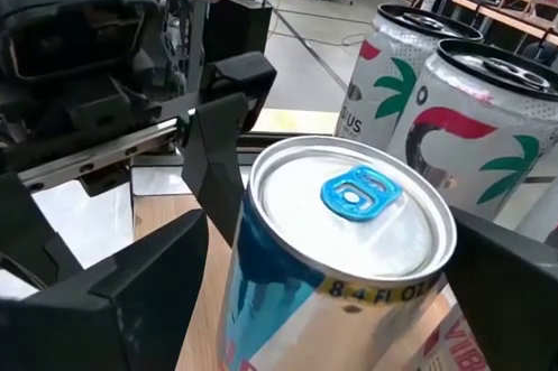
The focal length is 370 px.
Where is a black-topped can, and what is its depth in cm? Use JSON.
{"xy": [487, 109], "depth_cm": 12.6}
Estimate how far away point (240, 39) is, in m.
2.672
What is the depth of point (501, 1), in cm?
298.9
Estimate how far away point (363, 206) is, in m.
0.089
